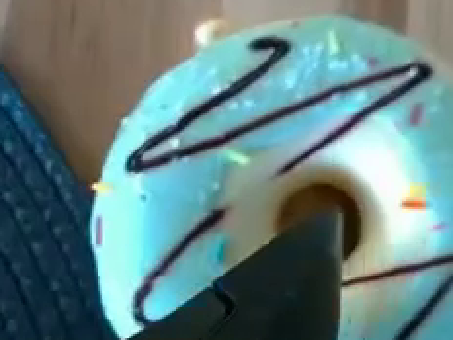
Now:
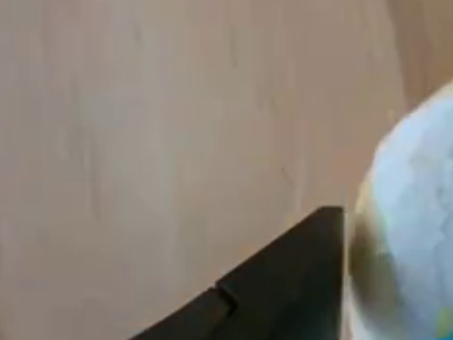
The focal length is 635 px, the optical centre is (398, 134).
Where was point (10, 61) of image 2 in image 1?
out of view
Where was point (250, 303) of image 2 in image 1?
on the gripper
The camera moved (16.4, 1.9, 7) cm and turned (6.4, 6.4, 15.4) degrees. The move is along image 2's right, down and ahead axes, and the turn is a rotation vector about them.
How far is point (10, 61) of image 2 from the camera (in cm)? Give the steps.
Same point in image 1: out of view, so can't triangulate
Depth ≈ 12.3 cm
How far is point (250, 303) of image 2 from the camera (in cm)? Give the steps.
Same point in image 1: it moves with the camera, so can't triangulate
Depth ≈ 7.0 cm
